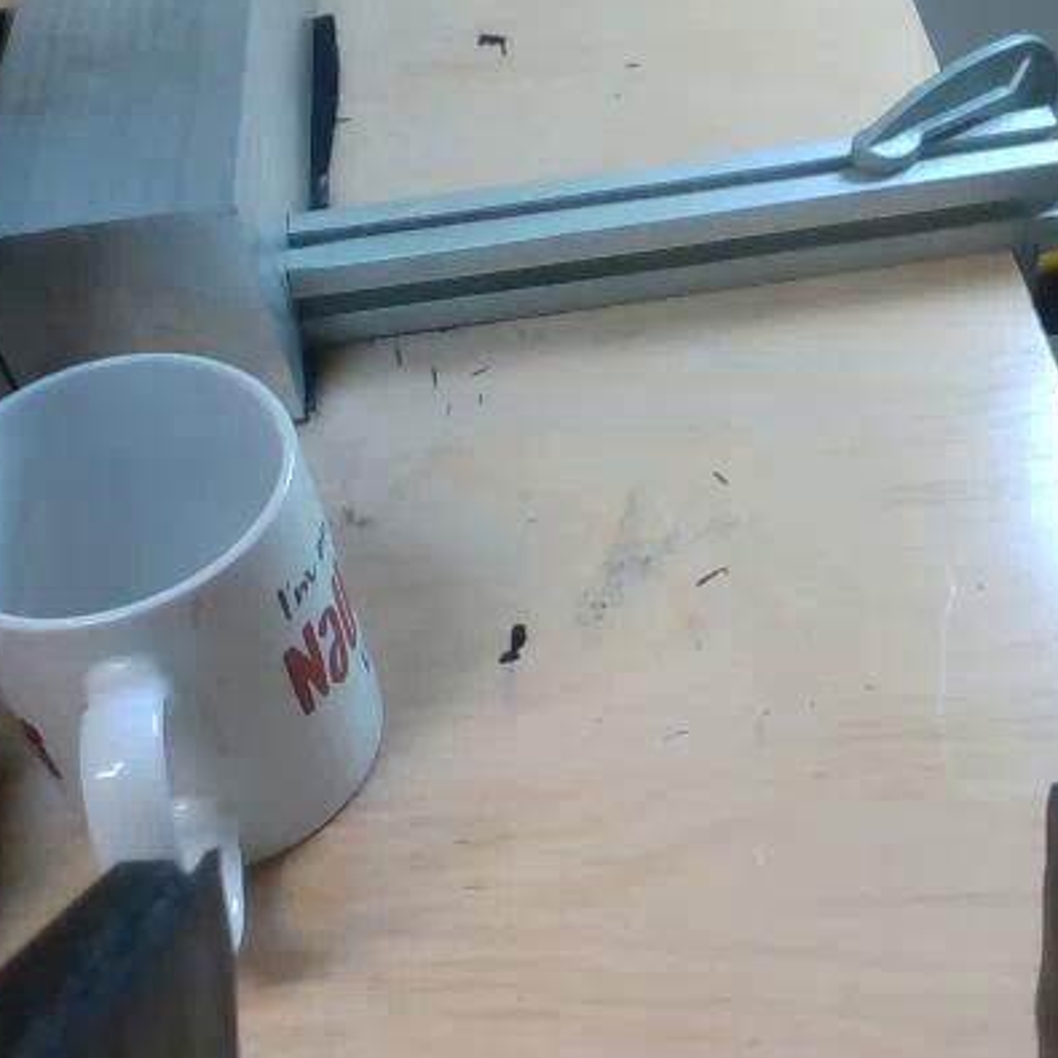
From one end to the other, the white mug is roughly 4.8 inches.
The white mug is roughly 3.0 inches across.
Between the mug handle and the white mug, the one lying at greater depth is the white mug.
